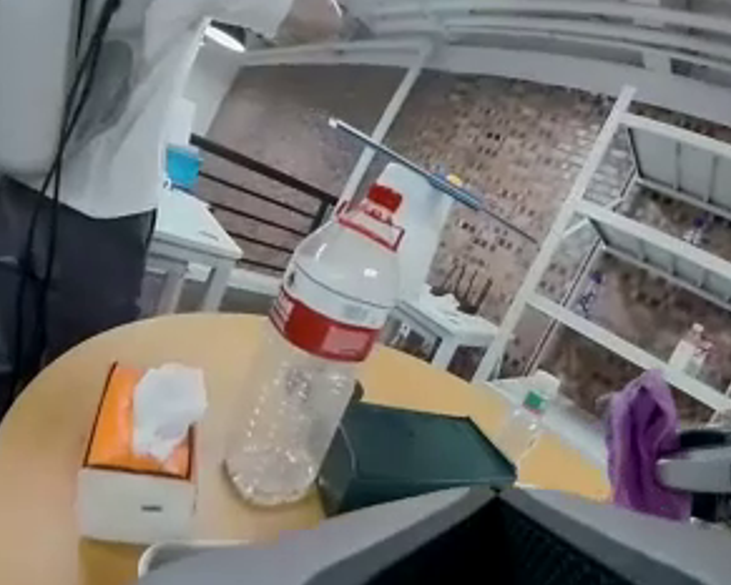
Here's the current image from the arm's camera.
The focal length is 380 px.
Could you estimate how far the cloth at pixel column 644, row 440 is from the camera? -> approx. 20.9 centimeters
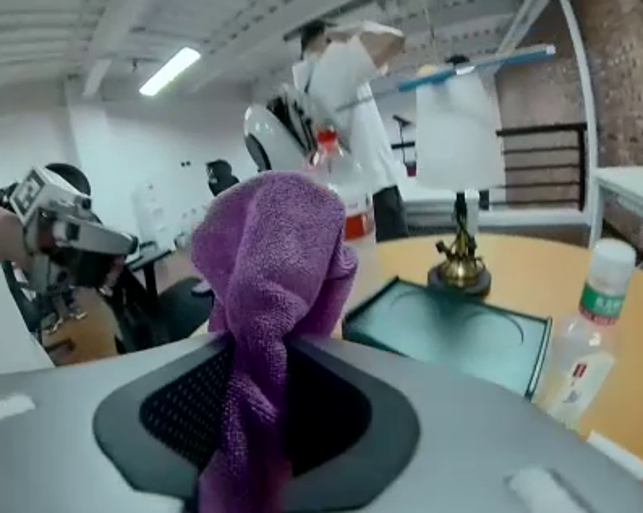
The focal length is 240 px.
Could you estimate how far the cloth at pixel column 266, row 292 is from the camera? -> approx. 9.5 centimeters
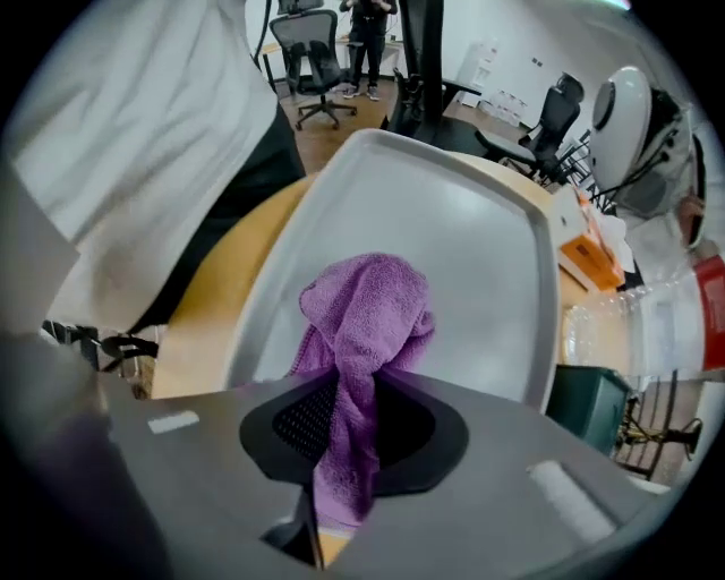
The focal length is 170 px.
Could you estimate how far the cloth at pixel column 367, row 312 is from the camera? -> approx. 10.2 centimeters
